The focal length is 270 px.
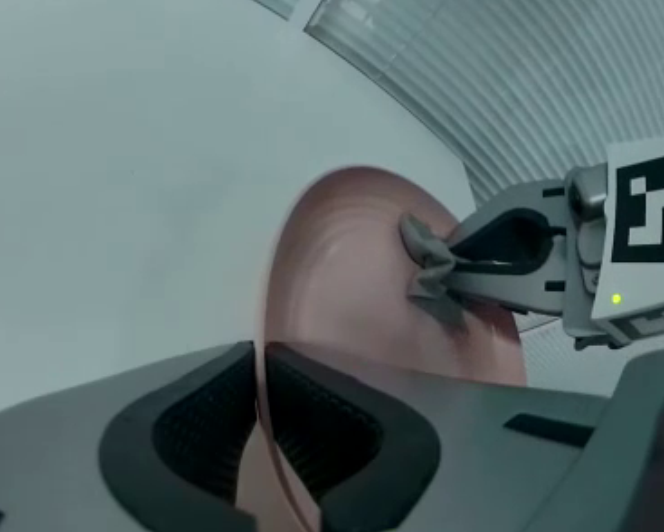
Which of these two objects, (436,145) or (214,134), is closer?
(214,134)

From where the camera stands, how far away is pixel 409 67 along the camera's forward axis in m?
0.393

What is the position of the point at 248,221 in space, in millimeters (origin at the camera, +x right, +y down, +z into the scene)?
(-48, -25, 153)

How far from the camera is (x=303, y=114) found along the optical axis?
233 millimetres

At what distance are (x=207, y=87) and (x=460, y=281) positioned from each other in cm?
24.4

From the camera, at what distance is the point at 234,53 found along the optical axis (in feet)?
0.690

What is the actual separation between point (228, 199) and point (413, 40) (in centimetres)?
42.9

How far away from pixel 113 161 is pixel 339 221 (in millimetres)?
138

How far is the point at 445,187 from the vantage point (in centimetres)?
37.1

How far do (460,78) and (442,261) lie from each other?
0.382m

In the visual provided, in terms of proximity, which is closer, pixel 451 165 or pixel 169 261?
pixel 169 261

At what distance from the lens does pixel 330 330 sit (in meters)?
0.156

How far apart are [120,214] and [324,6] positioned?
17.85 inches

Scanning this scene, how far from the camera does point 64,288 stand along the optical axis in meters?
0.079

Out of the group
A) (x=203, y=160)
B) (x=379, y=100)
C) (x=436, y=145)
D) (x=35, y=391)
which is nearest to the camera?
(x=35, y=391)

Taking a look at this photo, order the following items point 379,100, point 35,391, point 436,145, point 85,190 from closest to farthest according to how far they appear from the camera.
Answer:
point 35,391 → point 85,190 → point 379,100 → point 436,145

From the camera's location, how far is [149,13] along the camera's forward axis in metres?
0.158

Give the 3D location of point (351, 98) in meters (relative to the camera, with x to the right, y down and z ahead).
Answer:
(0.035, -0.211, 0.316)

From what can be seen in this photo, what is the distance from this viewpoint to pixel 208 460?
0.073 meters

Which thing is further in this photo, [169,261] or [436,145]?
[436,145]

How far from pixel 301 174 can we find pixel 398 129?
23.6 cm

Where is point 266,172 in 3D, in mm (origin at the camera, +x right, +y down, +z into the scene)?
(-43, -64, 177)

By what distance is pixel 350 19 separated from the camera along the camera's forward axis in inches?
13.29
